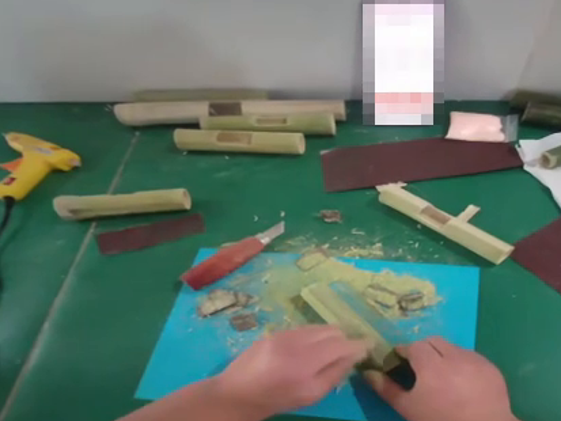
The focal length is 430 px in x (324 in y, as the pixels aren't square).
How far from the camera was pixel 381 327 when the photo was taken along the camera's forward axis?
378 millimetres

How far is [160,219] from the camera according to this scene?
548 mm

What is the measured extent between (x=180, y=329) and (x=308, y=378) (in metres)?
0.176

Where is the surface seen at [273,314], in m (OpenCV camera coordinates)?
(-0.010, 0.131, 0.417)

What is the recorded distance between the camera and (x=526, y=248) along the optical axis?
410mm

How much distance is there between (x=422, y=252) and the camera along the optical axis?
432 mm

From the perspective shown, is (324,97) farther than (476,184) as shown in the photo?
Yes

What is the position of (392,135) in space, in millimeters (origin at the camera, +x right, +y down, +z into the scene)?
(141, -123, 581)

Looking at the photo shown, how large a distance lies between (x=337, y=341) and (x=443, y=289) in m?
0.144

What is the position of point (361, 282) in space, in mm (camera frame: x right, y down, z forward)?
(78, 91, 418)

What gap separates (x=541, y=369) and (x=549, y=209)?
237mm

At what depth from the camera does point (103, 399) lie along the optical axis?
0.389 m

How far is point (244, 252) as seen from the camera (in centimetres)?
46.5

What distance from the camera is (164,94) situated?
675mm

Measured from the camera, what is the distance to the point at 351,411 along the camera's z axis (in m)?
0.321

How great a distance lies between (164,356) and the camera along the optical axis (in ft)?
1.346

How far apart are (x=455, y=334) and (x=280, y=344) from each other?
0.169 metres

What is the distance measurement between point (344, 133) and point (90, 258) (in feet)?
1.172

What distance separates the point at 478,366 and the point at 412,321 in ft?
0.334
